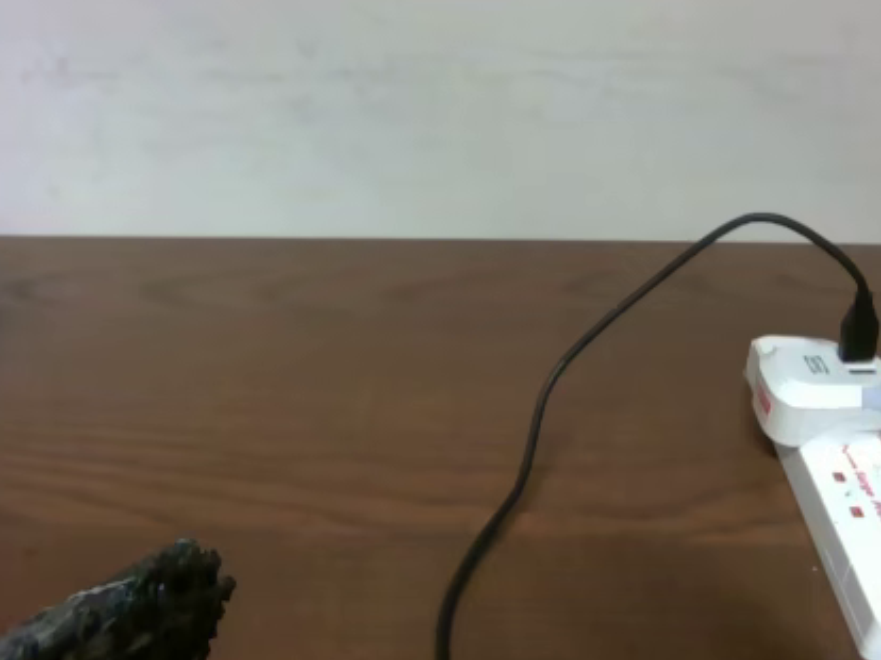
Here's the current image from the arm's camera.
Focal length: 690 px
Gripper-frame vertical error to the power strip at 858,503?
10.6 cm down.
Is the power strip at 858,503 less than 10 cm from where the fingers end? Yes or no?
No.
